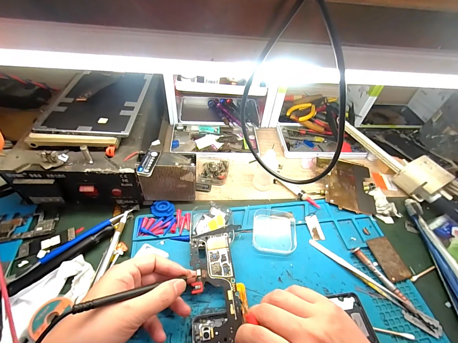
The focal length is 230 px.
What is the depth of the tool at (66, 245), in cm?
30.9
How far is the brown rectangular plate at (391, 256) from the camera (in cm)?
33.2
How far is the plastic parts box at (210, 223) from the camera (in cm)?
33.8
